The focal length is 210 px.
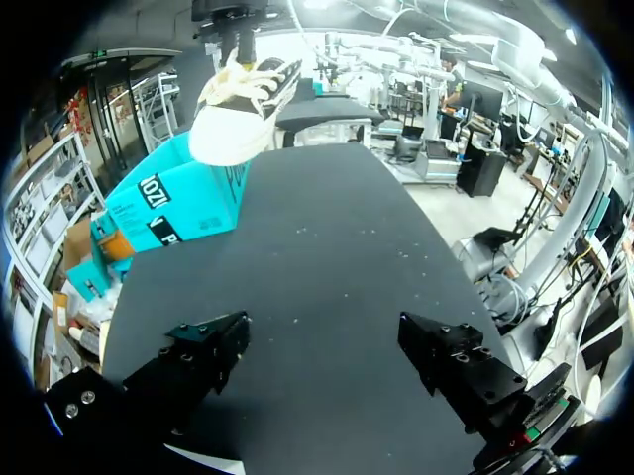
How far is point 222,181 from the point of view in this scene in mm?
332

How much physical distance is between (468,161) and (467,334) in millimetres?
2308

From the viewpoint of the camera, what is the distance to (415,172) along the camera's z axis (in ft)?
6.22

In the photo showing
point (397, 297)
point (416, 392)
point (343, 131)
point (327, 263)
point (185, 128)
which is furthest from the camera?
point (343, 131)

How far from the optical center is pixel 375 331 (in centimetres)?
24.6

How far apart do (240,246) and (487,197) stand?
2.53m

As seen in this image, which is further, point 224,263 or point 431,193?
point 431,193

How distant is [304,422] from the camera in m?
0.17

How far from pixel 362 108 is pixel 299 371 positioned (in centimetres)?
170.9

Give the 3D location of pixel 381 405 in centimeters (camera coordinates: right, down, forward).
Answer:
(6.6, 18.3, 17.8)

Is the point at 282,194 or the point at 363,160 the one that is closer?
the point at 282,194

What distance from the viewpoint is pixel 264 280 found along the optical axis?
307 millimetres

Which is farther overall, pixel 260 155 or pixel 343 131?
pixel 343 131

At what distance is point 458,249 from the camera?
935mm

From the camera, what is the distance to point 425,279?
295 mm

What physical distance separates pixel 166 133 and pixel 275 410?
14.178ft

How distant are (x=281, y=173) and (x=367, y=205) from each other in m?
0.26

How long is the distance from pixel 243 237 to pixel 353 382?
30.6 cm

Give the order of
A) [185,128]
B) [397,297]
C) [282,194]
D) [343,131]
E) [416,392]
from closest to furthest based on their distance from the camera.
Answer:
[416,392], [397,297], [282,194], [185,128], [343,131]

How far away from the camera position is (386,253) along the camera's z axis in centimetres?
33.5

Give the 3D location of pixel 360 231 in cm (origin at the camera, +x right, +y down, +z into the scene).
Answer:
(6.6, -2.3, 37.5)

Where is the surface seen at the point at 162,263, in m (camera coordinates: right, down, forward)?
(-0.325, 0.041, 0.332)

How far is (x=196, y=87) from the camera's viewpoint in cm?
107.9
